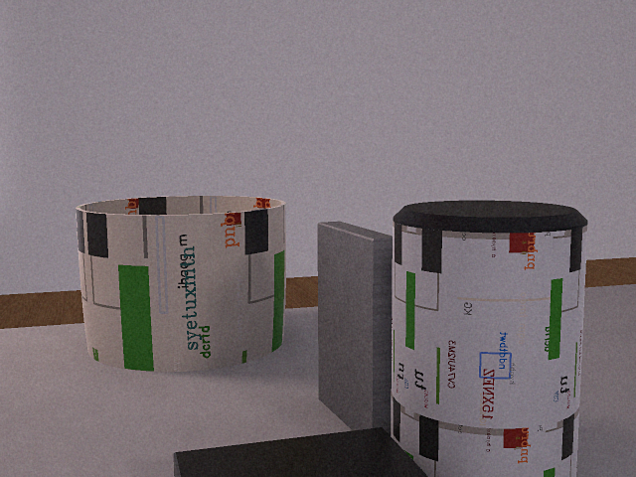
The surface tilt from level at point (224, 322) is 88°.
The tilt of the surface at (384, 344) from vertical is 0°.
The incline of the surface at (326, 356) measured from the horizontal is 90°.
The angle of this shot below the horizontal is 8°.
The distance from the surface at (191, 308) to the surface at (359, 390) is 5.3 inches.
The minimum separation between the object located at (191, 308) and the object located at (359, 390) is 3.0 inches.
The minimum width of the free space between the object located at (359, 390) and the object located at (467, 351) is 0.2 inches.
